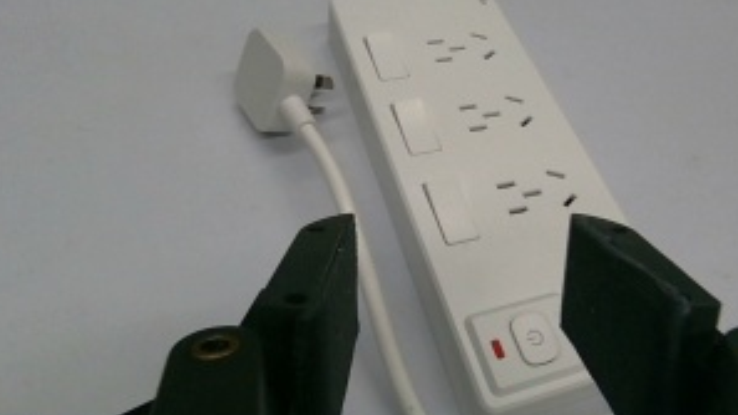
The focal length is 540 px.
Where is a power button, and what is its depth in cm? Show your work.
Location: (533, 334)
Opposite edges: (523, 313), (547, 362)
Apparent size = sqrt((547 - 523)**2 + (362 - 313)**2) = 55 px
Physical size ~ 1.9 cm
Distance from the camera = focal length * physical size / apparent size = 540 * 1.9 / 55 = 18.7 cm
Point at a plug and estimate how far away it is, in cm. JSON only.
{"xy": [277, 78], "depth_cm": 22.5}
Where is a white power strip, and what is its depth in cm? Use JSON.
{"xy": [485, 172], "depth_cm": 22.3}
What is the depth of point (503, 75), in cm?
25.5
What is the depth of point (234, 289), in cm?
21.0
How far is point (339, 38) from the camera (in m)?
0.261
